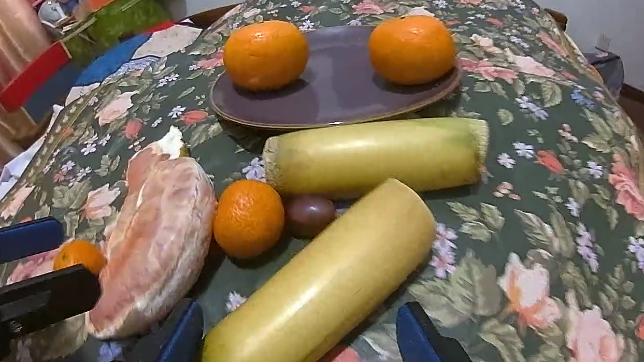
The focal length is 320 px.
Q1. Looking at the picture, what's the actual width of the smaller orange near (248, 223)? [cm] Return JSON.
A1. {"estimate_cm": 3.1}

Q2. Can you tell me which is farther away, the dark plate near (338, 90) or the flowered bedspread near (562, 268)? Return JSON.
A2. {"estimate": "dark plate"}

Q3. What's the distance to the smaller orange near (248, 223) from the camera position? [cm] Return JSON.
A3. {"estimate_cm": 13.8}

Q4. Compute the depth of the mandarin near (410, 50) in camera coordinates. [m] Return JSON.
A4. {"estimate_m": 0.176}

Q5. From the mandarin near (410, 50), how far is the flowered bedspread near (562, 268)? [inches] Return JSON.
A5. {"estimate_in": 6.2}

